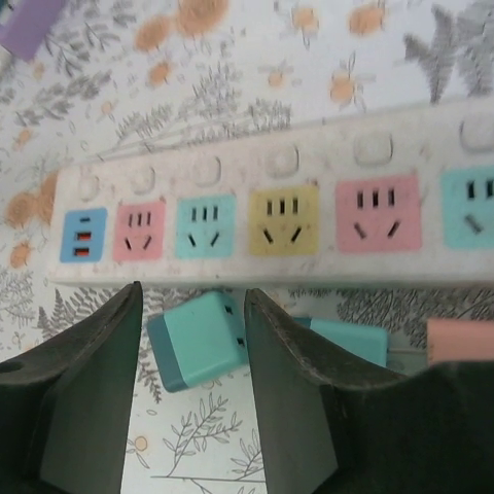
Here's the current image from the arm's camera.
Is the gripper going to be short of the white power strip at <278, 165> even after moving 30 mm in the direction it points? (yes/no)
yes
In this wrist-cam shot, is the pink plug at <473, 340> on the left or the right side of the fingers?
right
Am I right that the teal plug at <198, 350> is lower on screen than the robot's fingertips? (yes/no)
yes
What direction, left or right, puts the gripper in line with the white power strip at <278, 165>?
right
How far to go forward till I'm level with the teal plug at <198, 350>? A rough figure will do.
~1 cm
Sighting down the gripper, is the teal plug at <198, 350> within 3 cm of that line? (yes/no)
no
